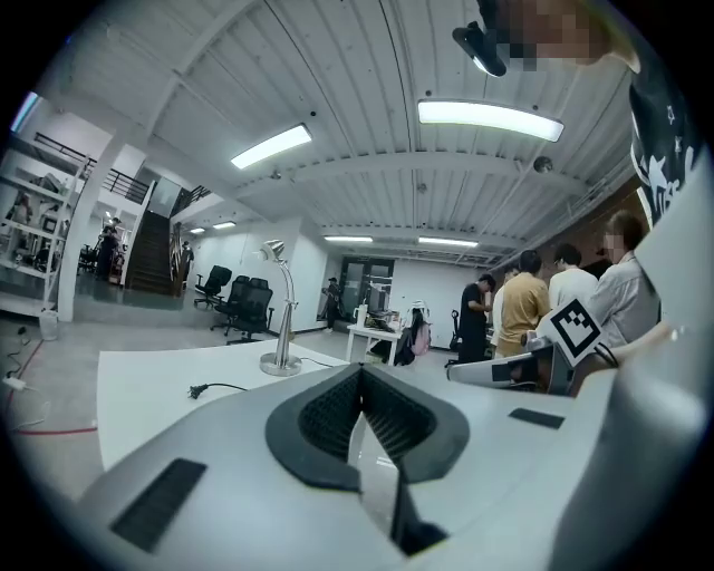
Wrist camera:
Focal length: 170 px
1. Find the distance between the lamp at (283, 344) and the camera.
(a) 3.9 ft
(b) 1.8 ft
b
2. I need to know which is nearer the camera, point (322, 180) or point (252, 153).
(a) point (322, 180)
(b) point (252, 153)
b
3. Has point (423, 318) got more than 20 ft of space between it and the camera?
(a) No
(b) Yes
a
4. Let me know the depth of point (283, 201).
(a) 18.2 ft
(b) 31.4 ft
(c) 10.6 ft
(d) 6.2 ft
c
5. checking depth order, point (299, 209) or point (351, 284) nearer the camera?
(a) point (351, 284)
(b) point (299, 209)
b
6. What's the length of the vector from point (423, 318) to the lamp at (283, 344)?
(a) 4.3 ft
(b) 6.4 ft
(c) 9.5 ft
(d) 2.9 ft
b
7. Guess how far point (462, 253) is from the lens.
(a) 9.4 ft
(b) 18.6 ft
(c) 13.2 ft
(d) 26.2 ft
c
